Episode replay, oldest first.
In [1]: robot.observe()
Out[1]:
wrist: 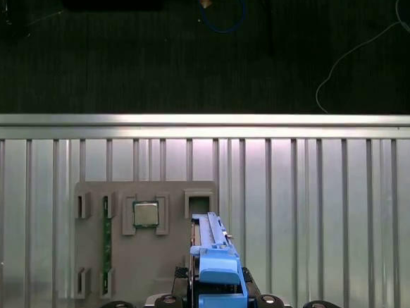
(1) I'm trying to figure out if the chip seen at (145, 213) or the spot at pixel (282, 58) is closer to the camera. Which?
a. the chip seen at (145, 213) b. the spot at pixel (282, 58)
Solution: a
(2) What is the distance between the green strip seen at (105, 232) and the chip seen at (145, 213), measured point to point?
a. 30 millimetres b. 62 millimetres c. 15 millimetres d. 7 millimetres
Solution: b
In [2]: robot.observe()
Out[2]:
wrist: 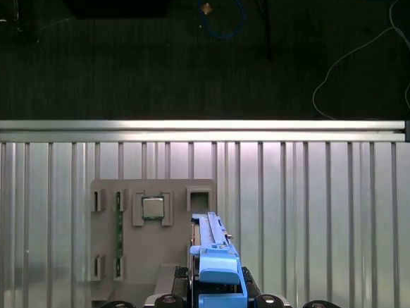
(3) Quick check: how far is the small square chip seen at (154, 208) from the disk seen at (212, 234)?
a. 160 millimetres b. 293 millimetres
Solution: b
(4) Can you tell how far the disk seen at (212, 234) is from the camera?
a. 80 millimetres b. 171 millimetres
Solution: b
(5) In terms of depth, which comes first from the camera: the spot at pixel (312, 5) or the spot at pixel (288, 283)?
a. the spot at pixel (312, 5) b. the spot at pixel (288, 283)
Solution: b
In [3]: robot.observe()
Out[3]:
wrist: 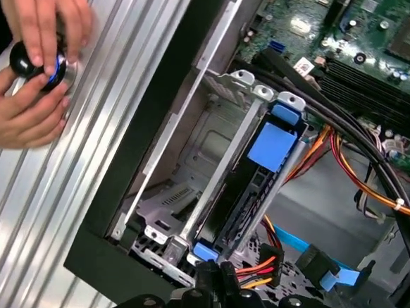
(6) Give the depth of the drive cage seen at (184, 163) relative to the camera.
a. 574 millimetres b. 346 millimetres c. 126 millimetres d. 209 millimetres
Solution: b
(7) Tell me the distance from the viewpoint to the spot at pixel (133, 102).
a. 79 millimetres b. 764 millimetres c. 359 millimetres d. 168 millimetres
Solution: c
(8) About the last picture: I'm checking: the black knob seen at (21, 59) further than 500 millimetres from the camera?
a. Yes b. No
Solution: b
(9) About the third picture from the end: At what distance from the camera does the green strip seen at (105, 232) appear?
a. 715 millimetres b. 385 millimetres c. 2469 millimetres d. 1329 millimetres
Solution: b
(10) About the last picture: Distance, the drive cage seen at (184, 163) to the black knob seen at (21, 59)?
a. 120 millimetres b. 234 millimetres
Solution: b
